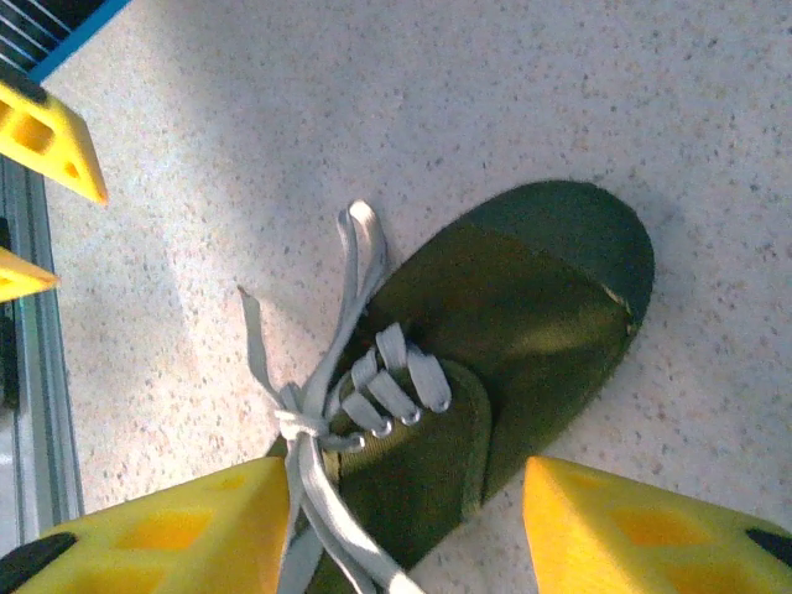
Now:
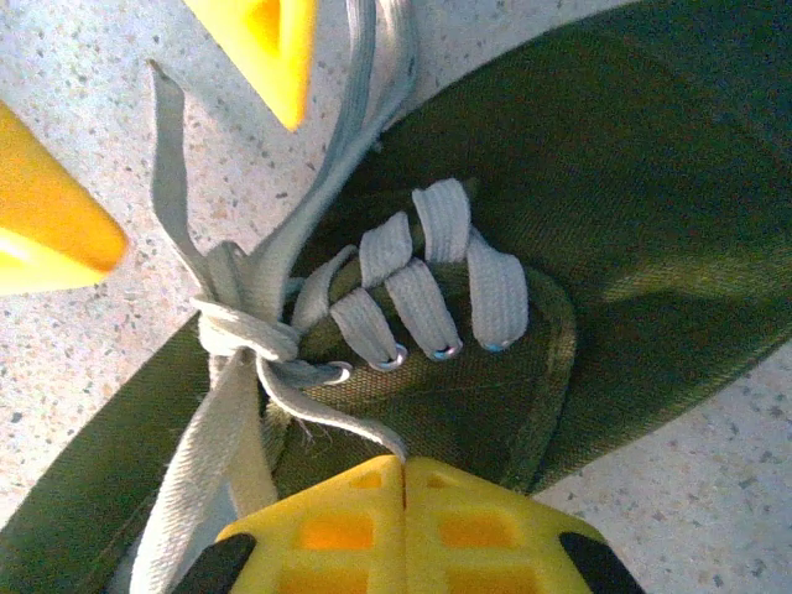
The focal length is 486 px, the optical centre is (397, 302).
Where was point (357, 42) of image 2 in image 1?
[348, 253]
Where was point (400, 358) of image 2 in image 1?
[389, 425]
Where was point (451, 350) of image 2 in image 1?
[415, 416]
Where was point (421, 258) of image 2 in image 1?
[384, 368]
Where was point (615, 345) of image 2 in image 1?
[512, 393]
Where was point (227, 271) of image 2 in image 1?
[290, 396]
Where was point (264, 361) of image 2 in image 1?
[313, 438]
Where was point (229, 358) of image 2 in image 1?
[295, 440]
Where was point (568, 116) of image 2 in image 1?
[461, 272]
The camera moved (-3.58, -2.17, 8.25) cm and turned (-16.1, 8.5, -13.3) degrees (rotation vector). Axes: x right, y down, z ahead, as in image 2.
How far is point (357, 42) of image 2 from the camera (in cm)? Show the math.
Match in image 1: (348, 253)
Lens distortion: small
Without the rotation = (348, 253) rotated by (16.1, -8.5, 13.3) degrees = (298, 84)
Parallax in x = 298 - 357 = -59 px
Pixels from centre = 298 - 397 = -99 px
Depth = (focal length · move right - pixels from centre · move ahead) / parallax = (486 · (-3.58) - (-99) · 8.25) / (-59) = (-1739.88 - (-816.75)) / (-59) = -923.13 / (-59) = 15.6 cm
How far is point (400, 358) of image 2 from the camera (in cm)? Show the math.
Match in image 1: (389, 425)
Lens distortion: small
Without the rotation = (389, 425) rotated by (16.1, -8.5, 13.3) degrees = (305, 274)
Parallax in x = 305 - 400 = -95 px
Pixels from centre = 305 - 397 = -92 px
Depth = (focal length · move right - pixels from centre · move ahead) / parallax = (486 · (-3.58) - (-92) · 8.25) / (-95) = (-1739.88 - (-759)) / (-95) = -980.88 / (-95) = 10.3 cm
